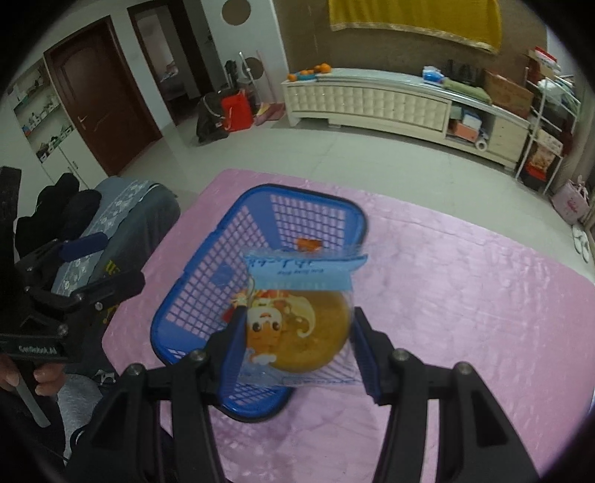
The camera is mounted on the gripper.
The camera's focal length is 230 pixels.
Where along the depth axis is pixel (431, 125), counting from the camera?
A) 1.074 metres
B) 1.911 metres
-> A) 1.074 metres
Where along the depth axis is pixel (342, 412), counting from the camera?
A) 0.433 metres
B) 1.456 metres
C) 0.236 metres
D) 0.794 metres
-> C) 0.236 metres
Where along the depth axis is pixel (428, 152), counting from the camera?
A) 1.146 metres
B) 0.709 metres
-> A) 1.146 metres
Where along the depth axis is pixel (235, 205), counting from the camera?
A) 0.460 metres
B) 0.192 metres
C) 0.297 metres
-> C) 0.297 metres
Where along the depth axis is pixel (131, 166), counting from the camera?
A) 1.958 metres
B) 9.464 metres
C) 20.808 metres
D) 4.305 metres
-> A) 1.958 metres
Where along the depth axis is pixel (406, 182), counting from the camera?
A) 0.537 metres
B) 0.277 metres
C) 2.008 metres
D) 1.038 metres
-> D) 1.038 metres
